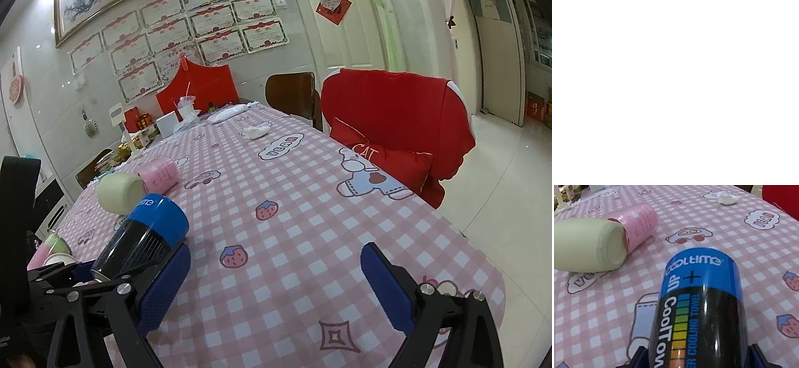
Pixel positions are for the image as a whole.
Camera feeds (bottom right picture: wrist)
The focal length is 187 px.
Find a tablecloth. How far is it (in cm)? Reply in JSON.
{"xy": [725, 226], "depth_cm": 28.6}
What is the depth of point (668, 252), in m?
0.245
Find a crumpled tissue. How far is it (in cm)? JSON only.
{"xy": [727, 197], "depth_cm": 33.9}
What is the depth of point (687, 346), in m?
0.089
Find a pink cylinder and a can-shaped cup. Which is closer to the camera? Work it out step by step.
Pink cylinder: at (640, 220), depth ≈ 22.5 cm
Can-shaped cup: at (699, 328), depth ≈ 9.4 cm
Comparison: 9.4 < 22.5
Closer: can-shaped cup
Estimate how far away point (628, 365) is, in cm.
8.6
